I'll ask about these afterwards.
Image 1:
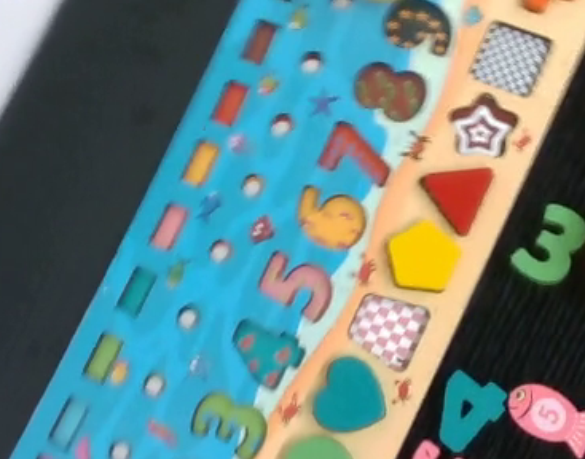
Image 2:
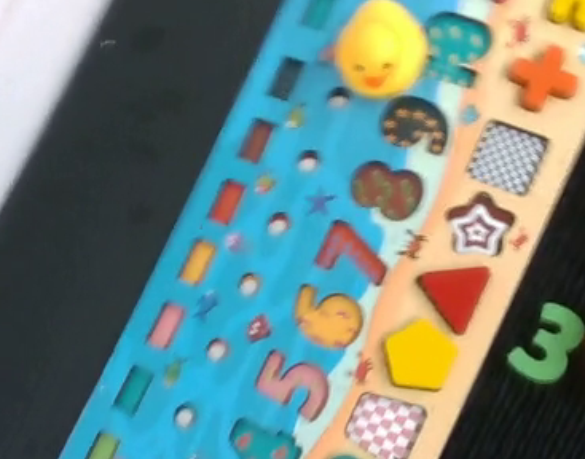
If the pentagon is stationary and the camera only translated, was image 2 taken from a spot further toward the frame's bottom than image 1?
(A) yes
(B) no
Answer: (B)
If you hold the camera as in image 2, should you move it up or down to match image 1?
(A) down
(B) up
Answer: (A)
